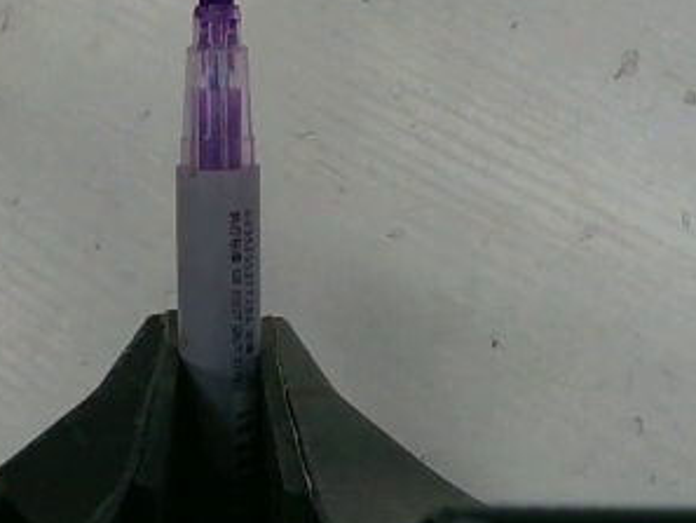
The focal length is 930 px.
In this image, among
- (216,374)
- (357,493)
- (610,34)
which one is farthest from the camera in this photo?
(610,34)

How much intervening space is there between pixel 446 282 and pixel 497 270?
12 mm

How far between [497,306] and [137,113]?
0.304 ft

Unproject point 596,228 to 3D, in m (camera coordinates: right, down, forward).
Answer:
(0.054, -0.008, 0.210)

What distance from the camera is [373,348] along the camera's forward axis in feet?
0.692

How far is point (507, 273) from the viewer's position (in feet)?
0.690

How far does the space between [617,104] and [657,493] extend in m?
0.084

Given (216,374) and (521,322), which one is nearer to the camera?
(216,374)

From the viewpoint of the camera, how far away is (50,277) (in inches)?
8.31

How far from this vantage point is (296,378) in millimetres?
116

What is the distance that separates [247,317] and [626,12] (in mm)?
132

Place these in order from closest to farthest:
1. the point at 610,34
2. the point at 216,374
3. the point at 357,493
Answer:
the point at 357,493 → the point at 216,374 → the point at 610,34

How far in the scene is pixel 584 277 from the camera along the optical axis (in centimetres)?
21.0

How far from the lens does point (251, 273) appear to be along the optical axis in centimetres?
12.0

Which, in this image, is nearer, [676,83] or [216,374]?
[216,374]

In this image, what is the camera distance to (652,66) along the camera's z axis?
0.209 m

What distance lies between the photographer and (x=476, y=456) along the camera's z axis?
0.693ft

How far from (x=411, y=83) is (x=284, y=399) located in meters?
0.118

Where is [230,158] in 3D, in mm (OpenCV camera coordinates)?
(-15, -13, 116)

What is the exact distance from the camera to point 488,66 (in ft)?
0.687

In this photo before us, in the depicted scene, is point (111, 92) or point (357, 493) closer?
point (357, 493)

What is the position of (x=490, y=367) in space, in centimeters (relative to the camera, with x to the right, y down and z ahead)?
(3.1, 2.3, 21.1)

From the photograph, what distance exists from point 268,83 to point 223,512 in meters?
0.116
